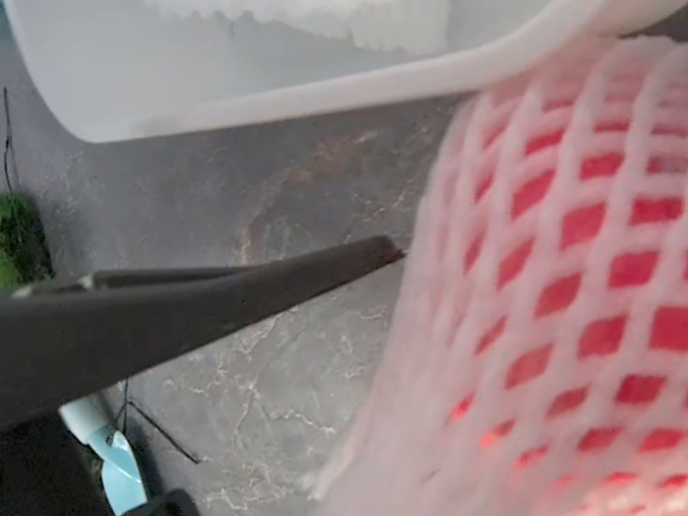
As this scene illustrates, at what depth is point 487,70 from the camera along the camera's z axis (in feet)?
0.358

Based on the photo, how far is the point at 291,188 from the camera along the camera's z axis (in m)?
0.275

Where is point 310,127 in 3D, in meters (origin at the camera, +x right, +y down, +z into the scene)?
(-0.009, -0.043, 0.258)

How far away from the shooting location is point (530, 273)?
0.104 meters

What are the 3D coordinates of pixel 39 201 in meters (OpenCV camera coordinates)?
(-0.176, -0.031, 0.482)

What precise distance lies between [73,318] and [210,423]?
0.247 meters

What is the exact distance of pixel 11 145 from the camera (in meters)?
0.495

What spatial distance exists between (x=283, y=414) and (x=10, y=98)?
0.912ft

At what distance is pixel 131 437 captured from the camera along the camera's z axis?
45.5 cm

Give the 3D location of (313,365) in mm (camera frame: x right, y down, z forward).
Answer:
(-9, 41, 288)

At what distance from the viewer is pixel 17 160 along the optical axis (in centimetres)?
49.3

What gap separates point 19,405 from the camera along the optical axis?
126mm

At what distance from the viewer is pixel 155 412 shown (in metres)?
0.418

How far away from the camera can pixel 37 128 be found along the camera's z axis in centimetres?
45.8
